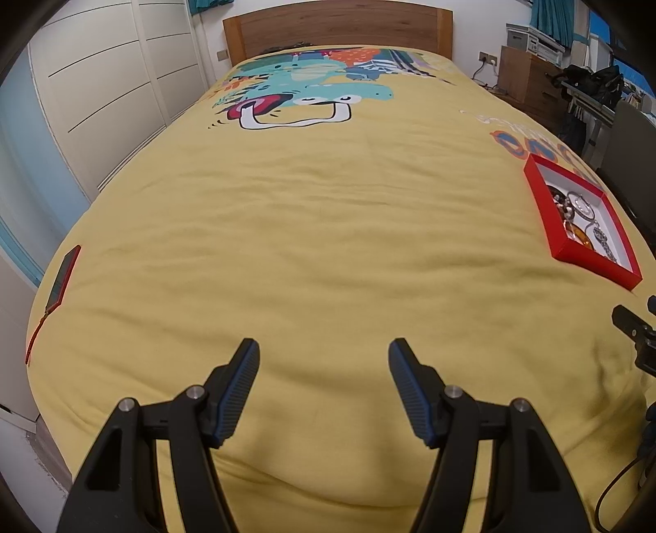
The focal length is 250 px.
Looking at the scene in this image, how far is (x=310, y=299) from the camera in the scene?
21.1 centimetres

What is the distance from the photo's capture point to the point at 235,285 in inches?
8.93

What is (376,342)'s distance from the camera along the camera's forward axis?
0.18 m

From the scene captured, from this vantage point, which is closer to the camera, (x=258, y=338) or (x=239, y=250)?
(x=258, y=338)

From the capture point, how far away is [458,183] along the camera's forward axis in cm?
27.5

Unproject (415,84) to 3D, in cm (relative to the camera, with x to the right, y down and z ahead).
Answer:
(31.6, -66.5, 64.0)

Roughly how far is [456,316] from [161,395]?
261 millimetres

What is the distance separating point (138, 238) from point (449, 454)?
15.84 inches

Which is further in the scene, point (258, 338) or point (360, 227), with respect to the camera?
point (360, 227)

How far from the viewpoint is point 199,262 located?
24.7 centimetres

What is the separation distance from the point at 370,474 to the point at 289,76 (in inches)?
47.33

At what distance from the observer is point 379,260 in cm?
22.6

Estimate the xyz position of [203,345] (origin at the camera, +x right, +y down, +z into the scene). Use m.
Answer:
(-0.105, 0.060, 0.196)

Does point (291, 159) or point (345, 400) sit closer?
point (345, 400)

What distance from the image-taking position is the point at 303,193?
0.29 metres

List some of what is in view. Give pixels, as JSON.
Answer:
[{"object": "box", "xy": [545, 209]}]

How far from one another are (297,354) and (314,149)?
298 millimetres

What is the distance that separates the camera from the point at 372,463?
0.424 feet
